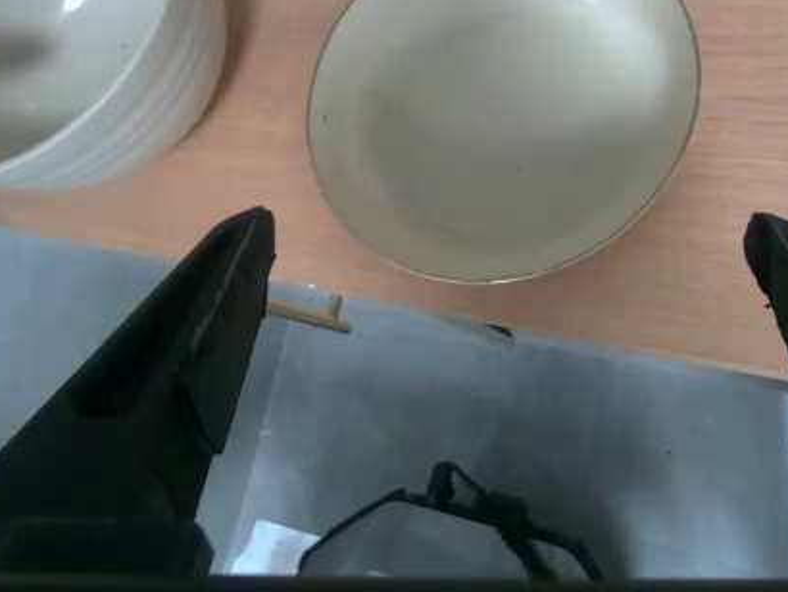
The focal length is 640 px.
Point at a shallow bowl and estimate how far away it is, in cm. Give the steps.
Position in the image: (504, 93)
Opposite edges: (308, 100), (698, 100)
Span in pixels = 698 - 308 = 390 px
Physical span ~ 14.9 cm
Depth = focal length * physical span / span in pixels = 640 * 14.9 / 390 = 24.5 cm
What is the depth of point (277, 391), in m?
1.091
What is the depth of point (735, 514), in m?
0.865
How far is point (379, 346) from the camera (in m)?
1.059
